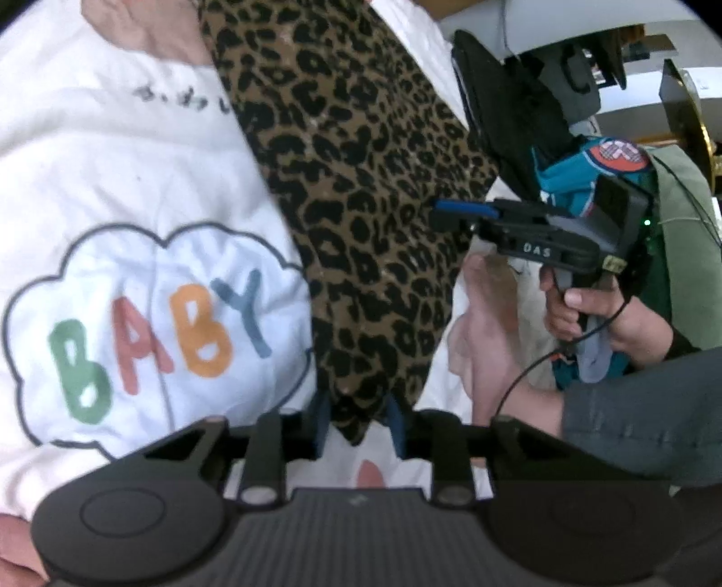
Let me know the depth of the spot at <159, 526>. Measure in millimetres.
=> 43
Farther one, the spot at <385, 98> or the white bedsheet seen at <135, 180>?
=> spot at <385, 98>
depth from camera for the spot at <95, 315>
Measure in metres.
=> 0.105
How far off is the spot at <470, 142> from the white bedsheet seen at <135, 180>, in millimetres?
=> 347
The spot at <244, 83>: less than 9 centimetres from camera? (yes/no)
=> No.
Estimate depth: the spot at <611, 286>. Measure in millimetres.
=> 248
